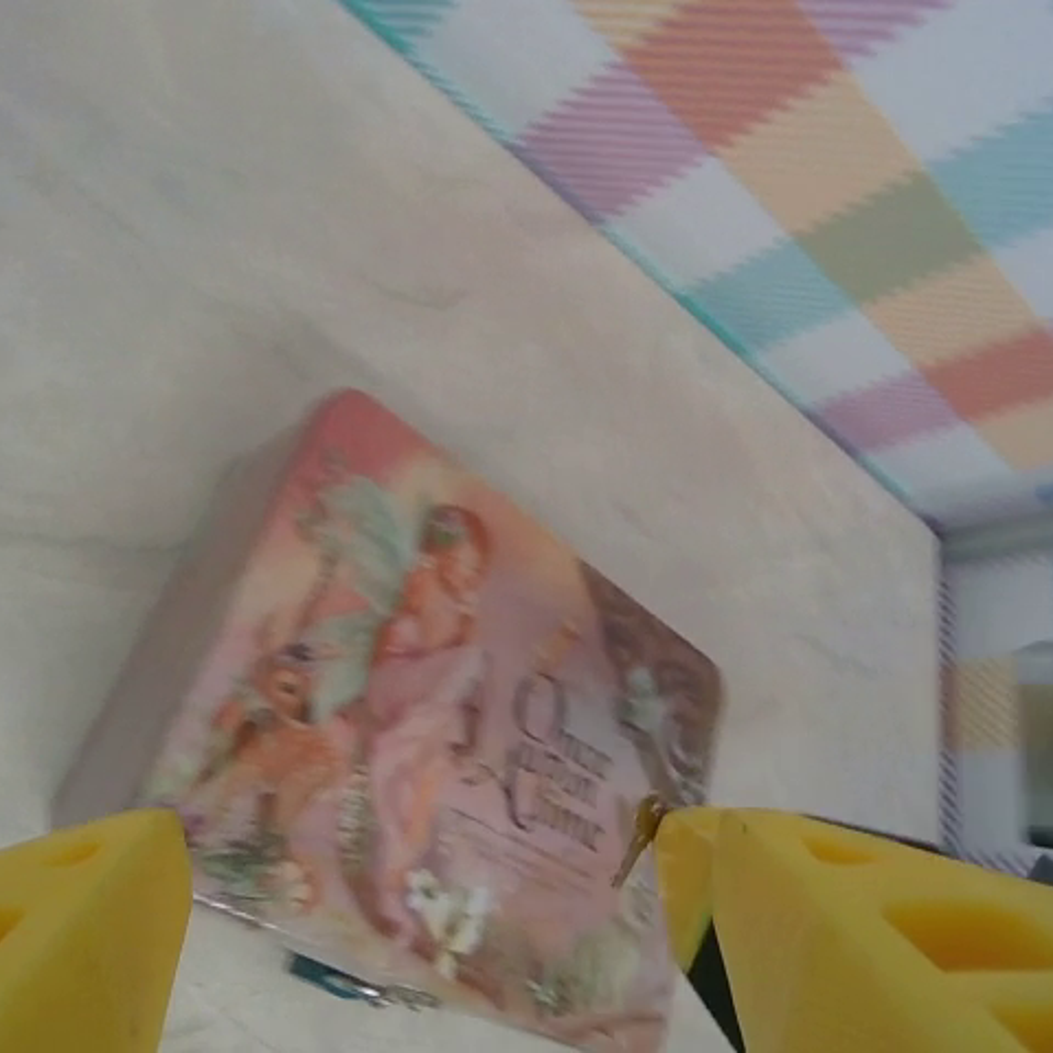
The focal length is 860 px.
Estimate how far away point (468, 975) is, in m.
0.294
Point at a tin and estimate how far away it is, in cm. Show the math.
Location: (415, 727)
Edges: (335, 964), (558, 541)
Apparent span = sqrt((558 - 335)**2 + (964 - 541)**2) = 478 px
Actual span ~ 18.1 cm
Depth = focal length * actual span / apparent span = 860 * 18.1 / 478 = 32.6 cm
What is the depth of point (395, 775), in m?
0.293
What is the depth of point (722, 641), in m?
0.569
